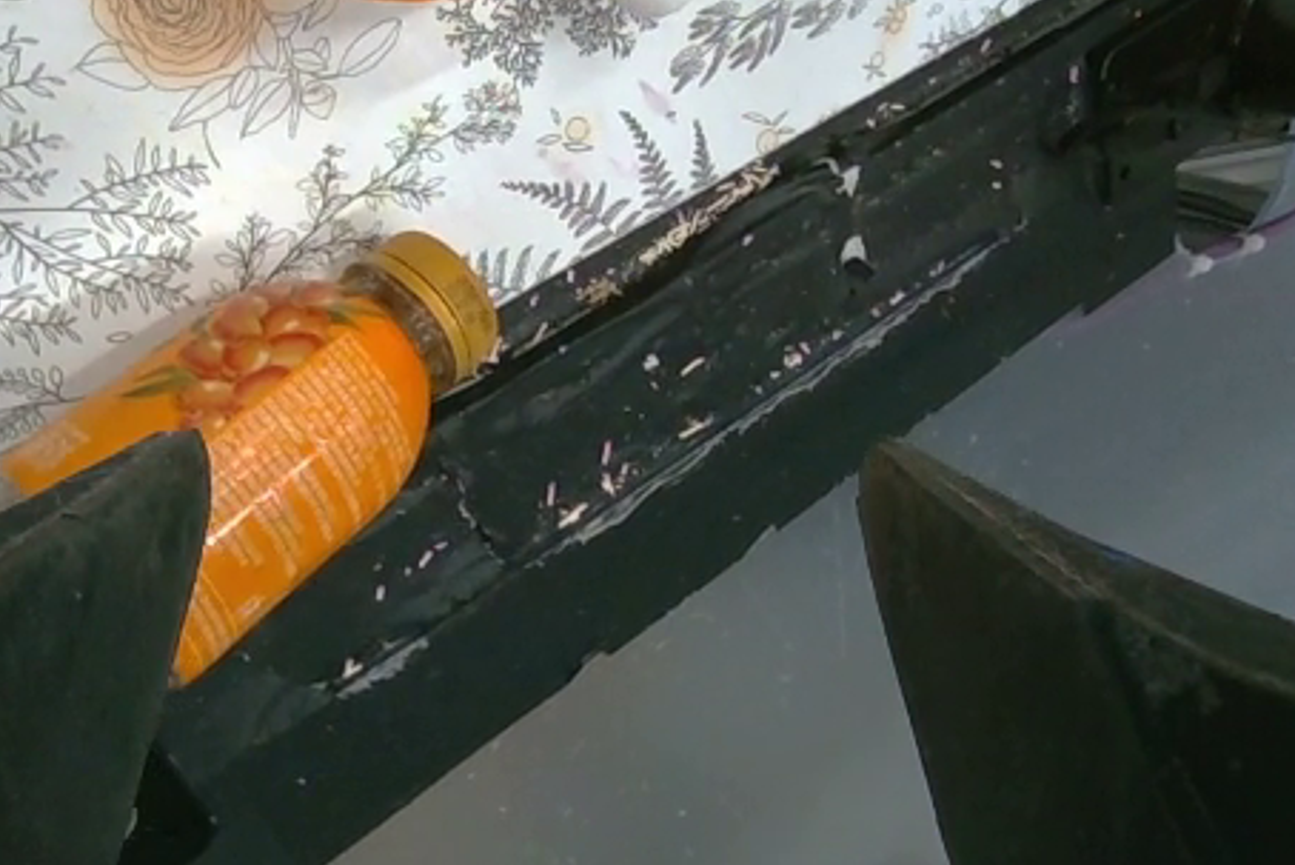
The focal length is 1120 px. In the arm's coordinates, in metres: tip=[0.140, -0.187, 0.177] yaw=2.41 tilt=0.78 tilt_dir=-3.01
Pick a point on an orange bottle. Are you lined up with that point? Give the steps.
Orange bottle: at (303, 381)
Where the gripper would land if it went straight down: (194, 232)
Gap right in the picture ≈ 0.005 m
Gap up in the picture ≈ -0.022 m
Picture right, in the arm's axes = (cos(yaw), sin(yaw)) = (cos(2.41), sin(2.41)) = (-0.744, 0.668)
Picture up, in the arm's axes = (-sin(yaw), cos(yaw)) = (-0.668, -0.744)
Move = gap right * picture right + gap up * picture up = 0.005 * (-0.744, 0.668) + (-0.022) * (-0.668, -0.744) = (0.011, 0.020) m
New position = tip + move = (0.140, -0.187) + (0.011, 0.020) = (0.151, -0.167) m
Distance to move = sqrt(0.011^2 + 0.020^2) = 0.023 m
Lined up (within 0.02 m)? 0.023 >= 0.02, so no
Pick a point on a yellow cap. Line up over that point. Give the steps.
Yellow cap: at (437, 275)
Where the gripper would land if it went straight down: (194, 232)
Gap right in the picture ≈ 0.048 m
Gap up in the picture ≈ -0.009 m
Picture right, in the arm's axes = (cos(yaw), sin(yaw)) = (cos(2.41), sin(2.41)) = (-0.744, 0.668)
Picture up, in the arm's axes = (-sin(yaw), cos(yaw)) = (-0.668, -0.744)
Move = gap right * picture right + gap up * picture up = 0.048 * (-0.744, 0.668) + (-0.009) * (-0.668, -0.744) = (-0.030, 0.039) m
New position = tip + move = (0.140, -0.187) + (-0.030, 0.039) = (0.110, -0.148) m
Distance to move = sqrt((-0.030)^2 + 0.039^2) = 0.049 m
Lined up already (within 0.02 m)? 0.049 >= 0.02, so no
